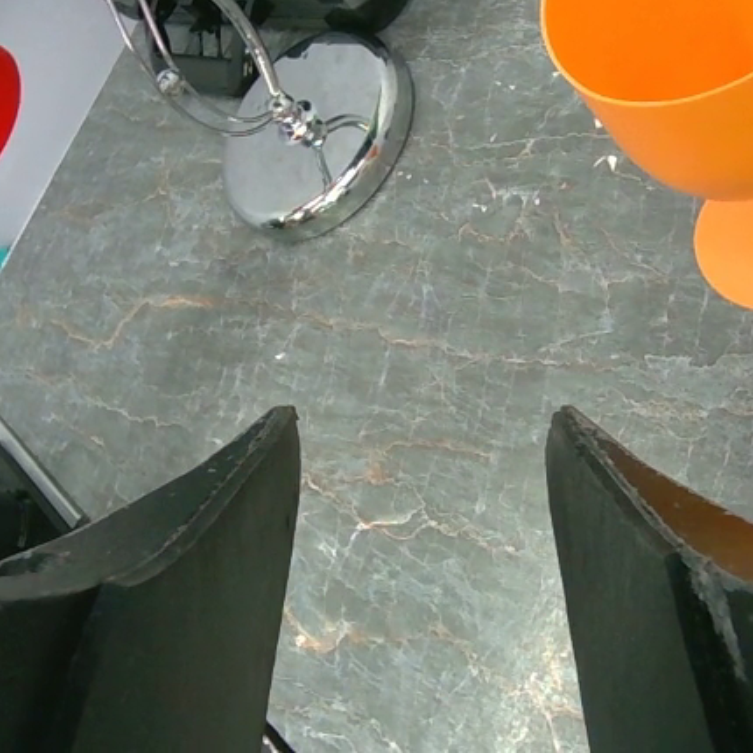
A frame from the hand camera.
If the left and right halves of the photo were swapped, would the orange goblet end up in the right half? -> No.
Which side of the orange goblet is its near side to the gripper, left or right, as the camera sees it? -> Left.
